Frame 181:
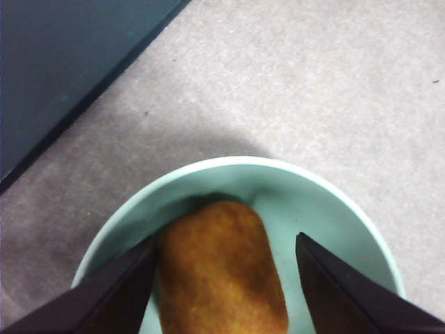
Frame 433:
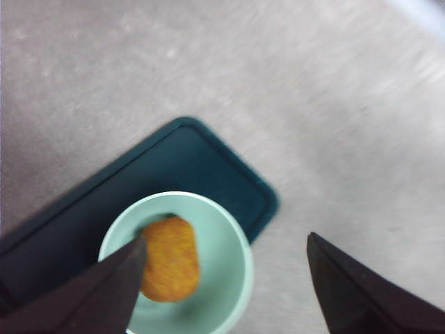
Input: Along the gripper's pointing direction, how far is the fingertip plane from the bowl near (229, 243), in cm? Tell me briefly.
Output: 14.6 centimeters more.
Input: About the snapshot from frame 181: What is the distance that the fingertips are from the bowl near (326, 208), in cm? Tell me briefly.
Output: Around 4.3 centimeters, I'd say.
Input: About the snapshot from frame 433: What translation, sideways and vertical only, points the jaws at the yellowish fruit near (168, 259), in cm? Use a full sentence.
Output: The offset is 5.1 centimeters to the left and 9.6 centimeters down.
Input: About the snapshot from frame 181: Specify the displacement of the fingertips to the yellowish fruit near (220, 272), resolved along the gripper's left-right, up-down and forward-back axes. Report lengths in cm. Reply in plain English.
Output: 0.4 centimeters to the left, 0.6 centimeters down and 1.0 centimeters back in the gripper frame.
